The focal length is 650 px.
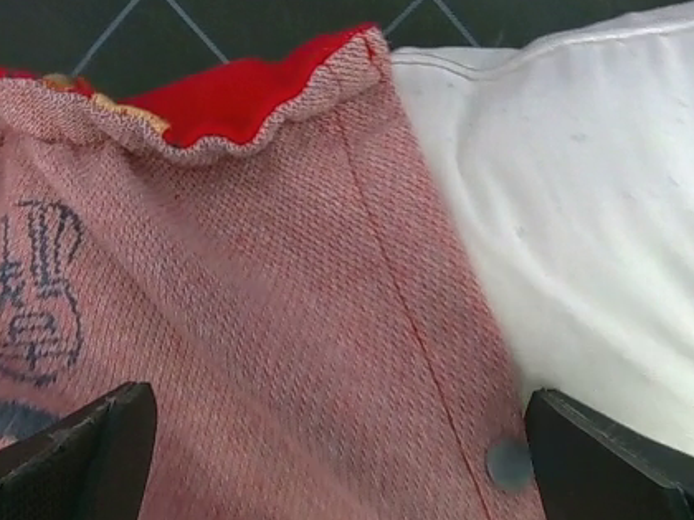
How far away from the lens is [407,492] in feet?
0.485

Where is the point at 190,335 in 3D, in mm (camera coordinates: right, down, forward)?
(-39, 19, 160)

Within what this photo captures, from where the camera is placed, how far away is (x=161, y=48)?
374mm

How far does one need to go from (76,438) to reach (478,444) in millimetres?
86

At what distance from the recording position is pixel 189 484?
15.5 cm

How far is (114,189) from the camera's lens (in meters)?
0.168

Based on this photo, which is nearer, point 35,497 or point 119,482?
point 35,497

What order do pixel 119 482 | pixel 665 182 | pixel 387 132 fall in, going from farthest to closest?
pixel 387 132 → pixel 665 182 → pixel 119 482

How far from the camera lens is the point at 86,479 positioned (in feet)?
0.346

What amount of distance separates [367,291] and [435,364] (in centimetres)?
2.4

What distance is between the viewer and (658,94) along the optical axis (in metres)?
0.148

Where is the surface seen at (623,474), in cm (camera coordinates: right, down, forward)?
(4.1, 3.2, 9.3)

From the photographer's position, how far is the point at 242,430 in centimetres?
15.6

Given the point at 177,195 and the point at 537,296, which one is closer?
the point at 537,296

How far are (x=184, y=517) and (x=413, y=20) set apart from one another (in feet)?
0.935

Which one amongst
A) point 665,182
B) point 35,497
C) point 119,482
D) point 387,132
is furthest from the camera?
point 387,132

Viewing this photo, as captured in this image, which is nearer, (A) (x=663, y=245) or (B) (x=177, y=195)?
(A) (x=663, y=245)

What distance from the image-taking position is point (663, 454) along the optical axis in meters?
0.094

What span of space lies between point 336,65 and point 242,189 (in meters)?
0.040

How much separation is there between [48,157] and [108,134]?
0.017 meters

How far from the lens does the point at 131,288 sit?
6.46 inches

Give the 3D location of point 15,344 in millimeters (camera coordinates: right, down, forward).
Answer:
(-85, 22, 166)

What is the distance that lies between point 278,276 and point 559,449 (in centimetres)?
7.8
